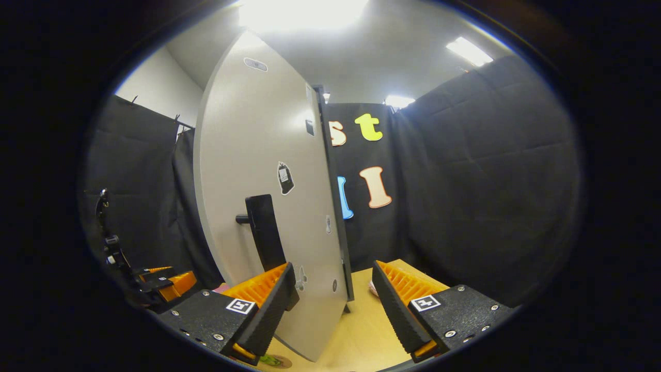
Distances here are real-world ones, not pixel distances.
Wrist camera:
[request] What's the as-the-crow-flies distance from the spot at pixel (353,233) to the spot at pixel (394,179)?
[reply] 47.4 cm
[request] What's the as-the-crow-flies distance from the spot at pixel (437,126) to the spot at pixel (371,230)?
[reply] 82.2 cm
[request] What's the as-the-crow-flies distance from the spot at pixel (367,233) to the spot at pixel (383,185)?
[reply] 34.6 cm
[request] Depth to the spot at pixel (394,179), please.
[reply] 100.7 cm
